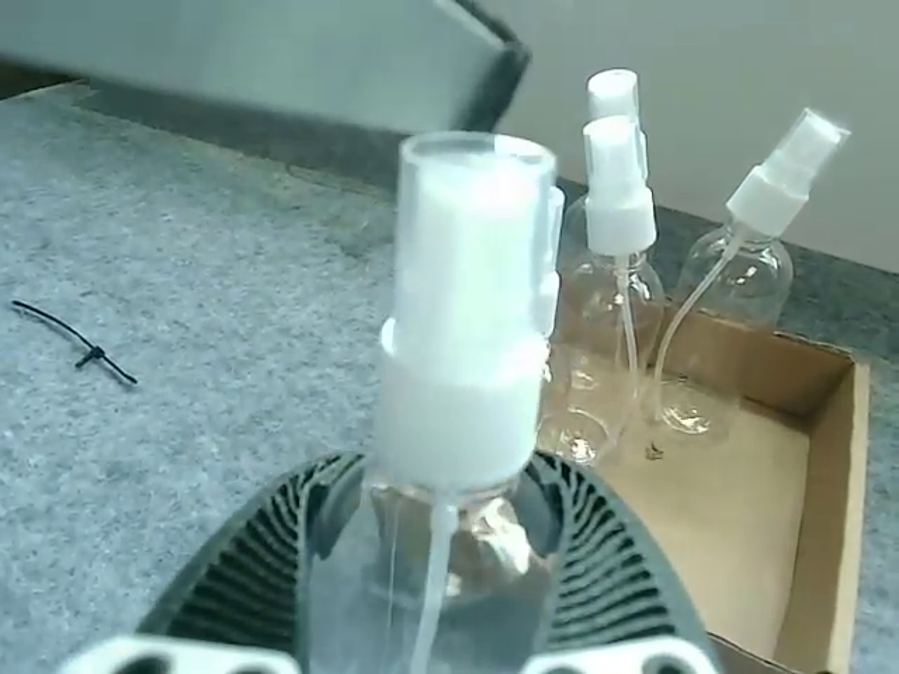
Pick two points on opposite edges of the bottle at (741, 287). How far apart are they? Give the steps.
Real size ~ 4.0 cm
Edge pixels: (685, 266), (783, 303)
Size in the image = sqrt((783 - 685)**2 + (303 - 266)**2) = 105 px
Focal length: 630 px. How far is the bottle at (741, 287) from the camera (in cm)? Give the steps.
Depth = focal length * real size / size in the image = 630 * 4.0 / 105 = 24.0 cm
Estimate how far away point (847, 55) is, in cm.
36.0
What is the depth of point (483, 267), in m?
0.084
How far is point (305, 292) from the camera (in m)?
0.369
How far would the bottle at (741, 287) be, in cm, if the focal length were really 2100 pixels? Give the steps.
Depth = focal length * real size / size in the image = 2100 * 4.0 / 105 = 80.0 cm
